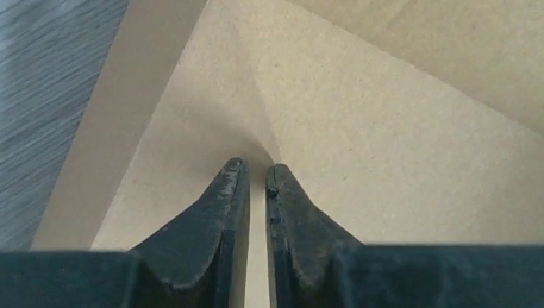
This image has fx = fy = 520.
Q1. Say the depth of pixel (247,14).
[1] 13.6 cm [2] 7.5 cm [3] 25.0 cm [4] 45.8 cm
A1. [1]

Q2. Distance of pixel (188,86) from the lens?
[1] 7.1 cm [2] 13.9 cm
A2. [2]

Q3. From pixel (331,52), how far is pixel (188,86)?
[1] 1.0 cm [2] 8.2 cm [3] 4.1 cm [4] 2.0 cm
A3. [3]

